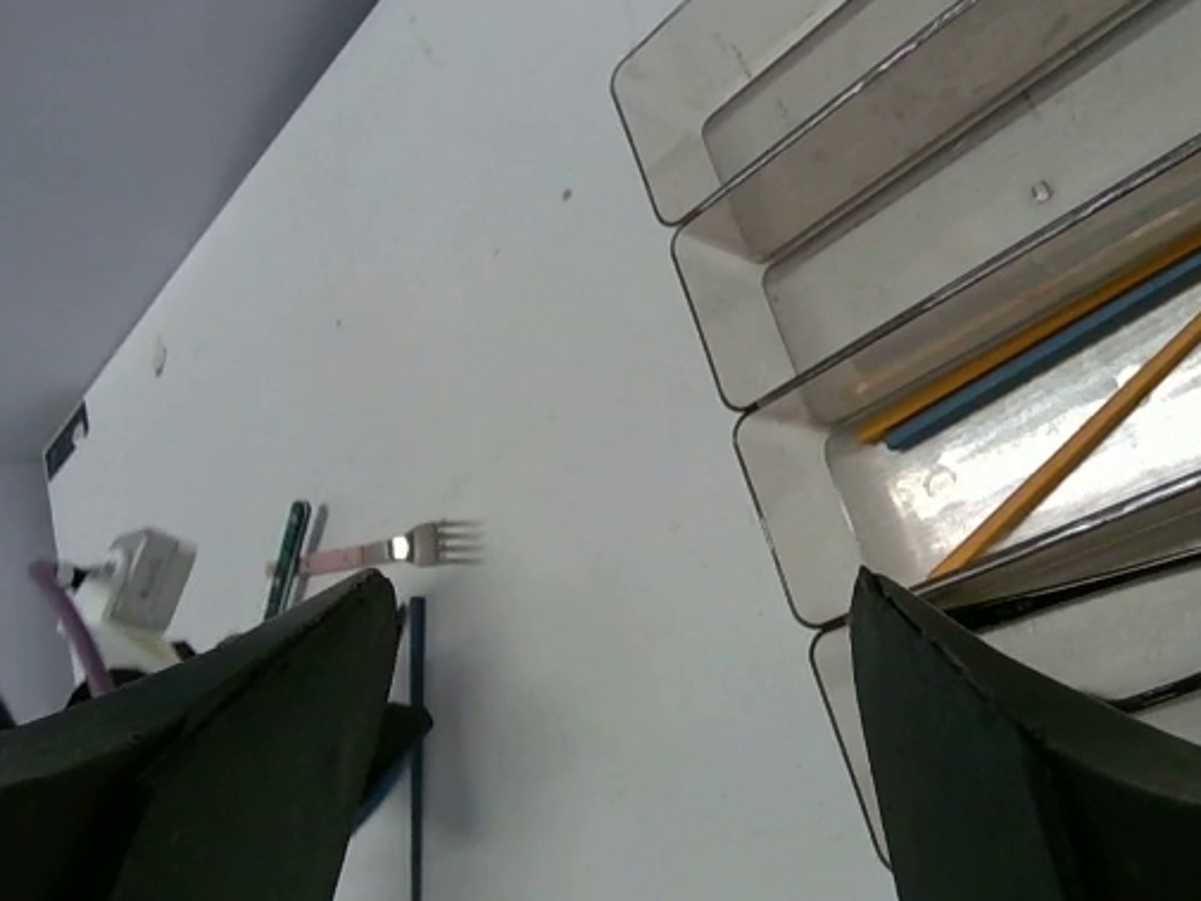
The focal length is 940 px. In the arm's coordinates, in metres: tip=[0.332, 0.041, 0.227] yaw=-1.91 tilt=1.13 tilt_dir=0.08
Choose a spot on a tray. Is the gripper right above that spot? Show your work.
Tray: pixel (1066, 181)
Going straight down, the gripper lands at: (1055, 580)
Error right in the picture ≈ 0.007 m
Error up in the picture ≈ 0.135 m
Picture right, in the arm's axes = (cos(yaw), sin(yaw)) = (cos(-1.91), sin(-1.91)) = (-0.333, -0.943)
Picture up, in the arm's axes = (-sin(yaw), cos(yaw)) = (0.943, -0.333)
Move = error right · picture right + error up · picture up = 0.007 · (-0.333, -0.943) + 0.135 · (0.943, -0.333) = (0.125, -0.052) m
Target = tip + move = (0.332, 0.041) + (0.125, -0.052) = (0.457, -0.011) m
Length of the move = √(0.125² + (-0.052)²) = 0.135 m
Lined up (within 0.02 m)? 0.135 ≥ 0.02, so no
